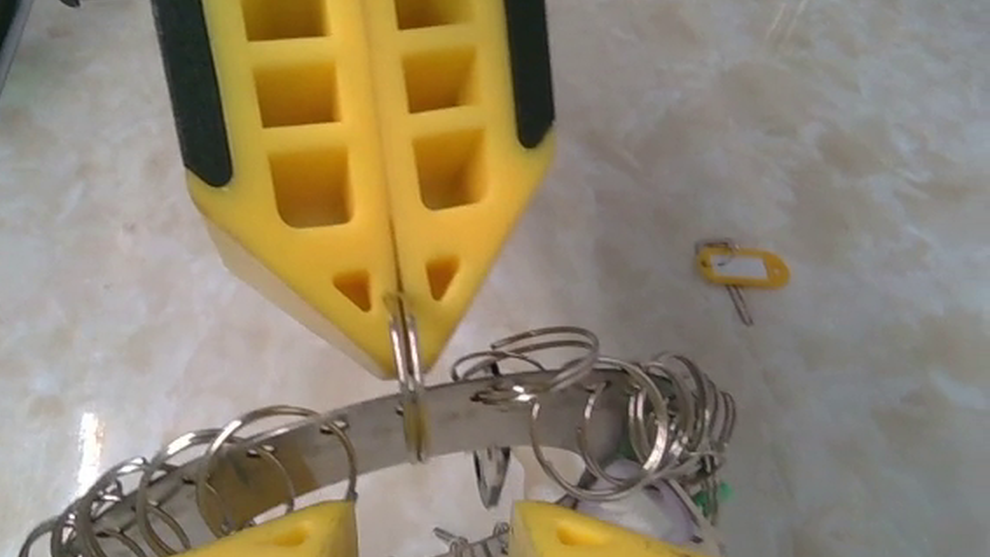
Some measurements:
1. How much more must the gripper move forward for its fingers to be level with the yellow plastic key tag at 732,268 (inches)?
9.9 inches along the approach axis.
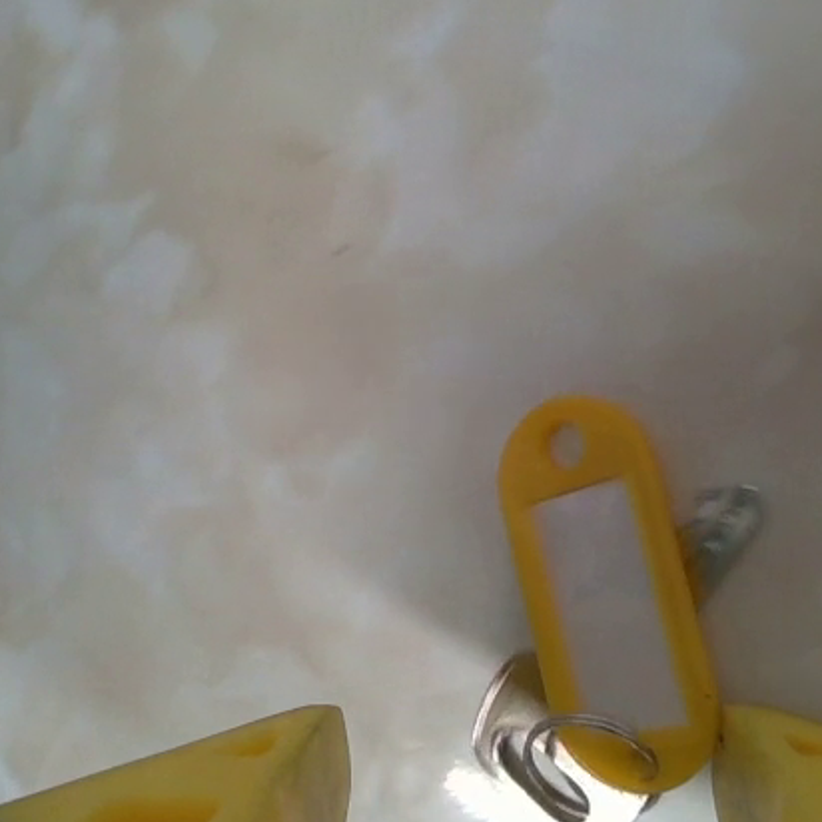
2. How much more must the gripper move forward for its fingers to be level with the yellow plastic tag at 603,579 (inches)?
0.5 inches along the approach axis.
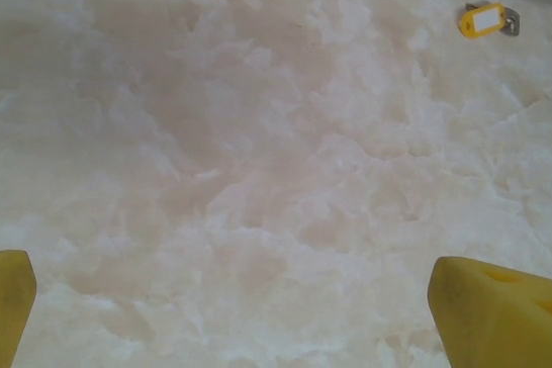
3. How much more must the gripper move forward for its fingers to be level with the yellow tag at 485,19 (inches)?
10.3 inches along the approach axis.
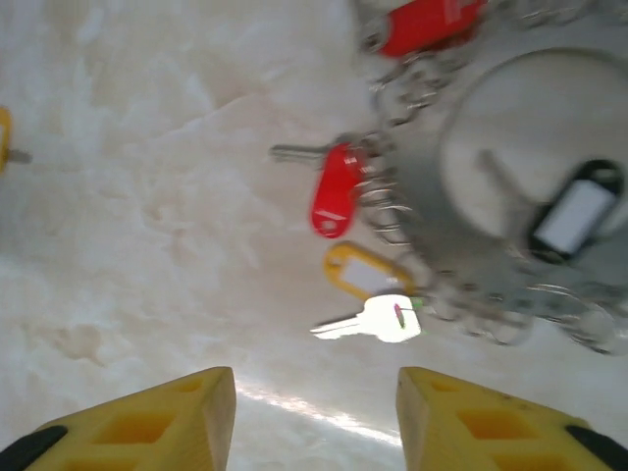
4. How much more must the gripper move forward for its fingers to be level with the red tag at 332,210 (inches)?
4.4 inches along the approach axis.
